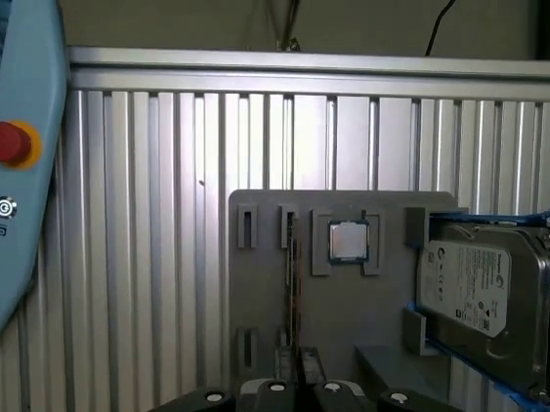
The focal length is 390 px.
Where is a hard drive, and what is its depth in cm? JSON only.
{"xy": [476, 293], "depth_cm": 26.6}
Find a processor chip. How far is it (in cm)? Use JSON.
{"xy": [349, 240], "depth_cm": 33.7}
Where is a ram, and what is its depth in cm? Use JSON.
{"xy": [292, 283], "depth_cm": 34.2}
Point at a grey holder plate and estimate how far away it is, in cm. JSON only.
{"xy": [262, 283], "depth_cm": 34.7}
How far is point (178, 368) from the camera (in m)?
0.354
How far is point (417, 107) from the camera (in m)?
0.356
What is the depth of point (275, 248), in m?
0.345
